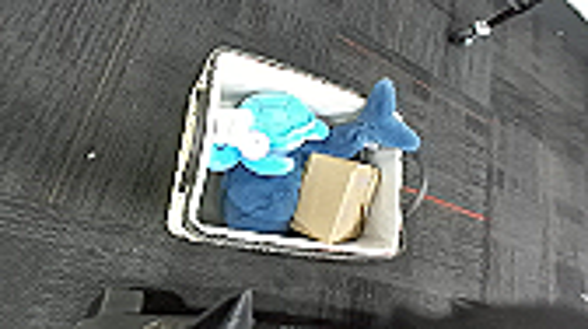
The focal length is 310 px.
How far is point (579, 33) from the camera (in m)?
1.361
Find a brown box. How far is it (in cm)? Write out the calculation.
Location: (334, 197)
Edges: (326, 239), (346, 157)
Span in pixels = sqrt((346 - 326)^2 + (239 - 157)^2) = 84 px
Actual span ≈ 13.5 cm
Depth = focal length * actual span / span in pixels = 310 * 13.5 / 84 = 49.8 cm
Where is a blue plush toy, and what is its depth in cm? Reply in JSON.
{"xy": [264, 131], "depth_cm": 51.9}
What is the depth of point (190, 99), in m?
0.613
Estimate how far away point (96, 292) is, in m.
0.503
